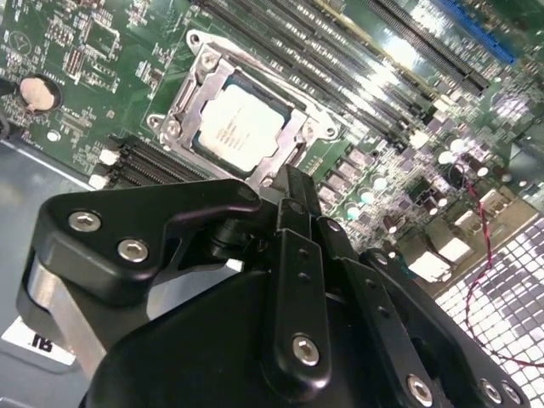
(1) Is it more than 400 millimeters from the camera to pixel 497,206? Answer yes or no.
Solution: No.
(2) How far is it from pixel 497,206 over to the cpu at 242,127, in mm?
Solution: 168
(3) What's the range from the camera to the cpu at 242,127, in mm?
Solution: 203
